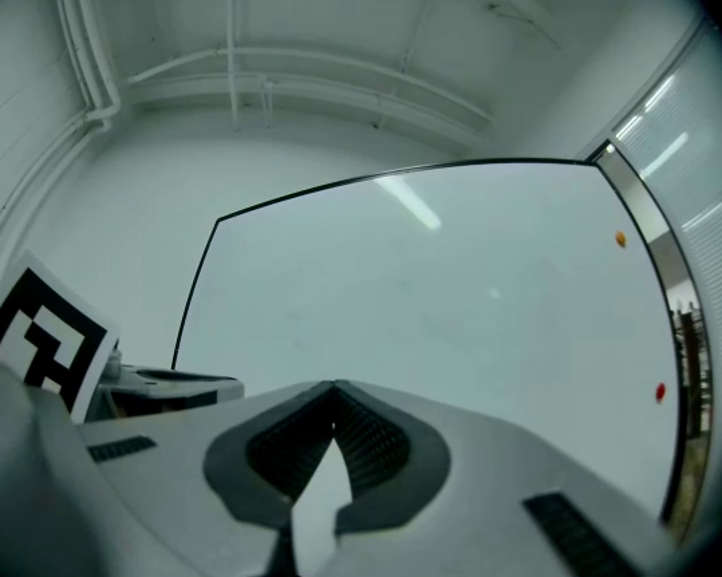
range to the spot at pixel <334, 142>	1.529 m.
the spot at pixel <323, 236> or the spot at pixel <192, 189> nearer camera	The spot at pixel <323, 236>.
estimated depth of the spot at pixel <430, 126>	1.673 m.
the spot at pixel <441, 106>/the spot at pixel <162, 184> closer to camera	The spot at pixel <162, 184>.
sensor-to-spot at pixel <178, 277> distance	0.820 m.
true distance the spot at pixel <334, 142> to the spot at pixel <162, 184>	1.421 m.
